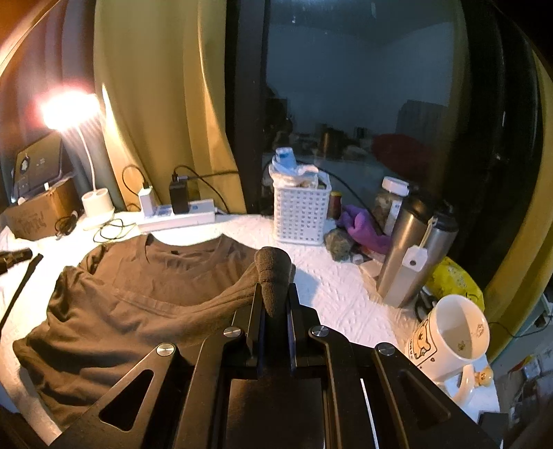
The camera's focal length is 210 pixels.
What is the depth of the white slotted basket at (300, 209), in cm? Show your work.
True span ≈ 9.2 cm
Edges: (274, 206), (327, 208)
Span in pixels = √((327 - 274)² + (208 - 206)²) = 53 px
Distance = focal length × true span / span in pixels = 210 × 9.2 / 53 = 36.5 cm
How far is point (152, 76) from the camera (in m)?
0.281
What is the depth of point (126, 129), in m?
0.327
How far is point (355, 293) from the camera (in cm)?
30.3
